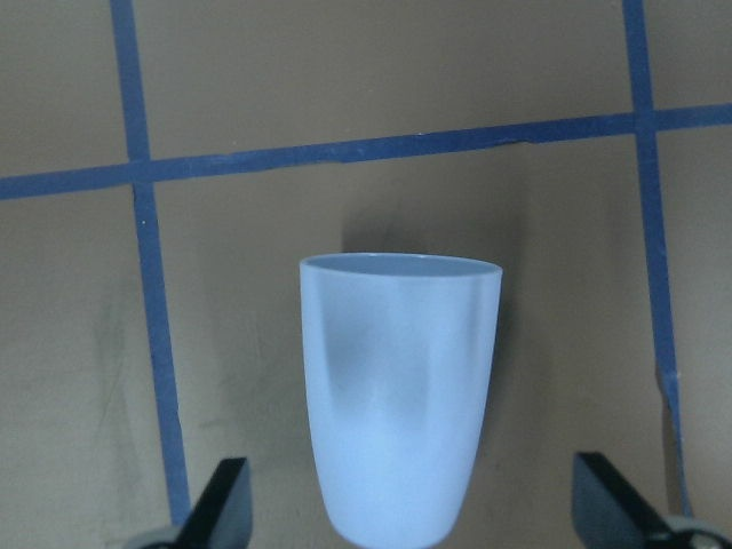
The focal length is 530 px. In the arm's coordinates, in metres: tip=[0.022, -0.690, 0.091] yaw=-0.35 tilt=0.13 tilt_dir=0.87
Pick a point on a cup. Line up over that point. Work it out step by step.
Cup: at (400, 388)
Spot straight below the gripper: (399, 442)
Offset right in the image ~ 0.001 m
Offset up in the image ~ 0.018 m
Image right, in the arm's axes = (cos(yaw), sin(yaw)) = (cos(-0.35), sin(-0.35)) = (0.939, -0.343)
Image up, in the arm's axes = (-sin(yaw), cos(yaw)) = (0.343, 0.939)
Move = offset right * image right + offset up * image up = 0.001 * (0.939, -0.343) + 0.018 * (0.343, 0.939) = (0.007, 0.017) m
New position = tip + move = (0.022, -0.690) + (0.007, 0.017) = (0.029, -0.673) m
Distance to move = sqrt(0.007**2 + 0.017**2) = 0.018 m
Lined up before the move (within 0.02 m)? 0.018 < 0.02, so yes
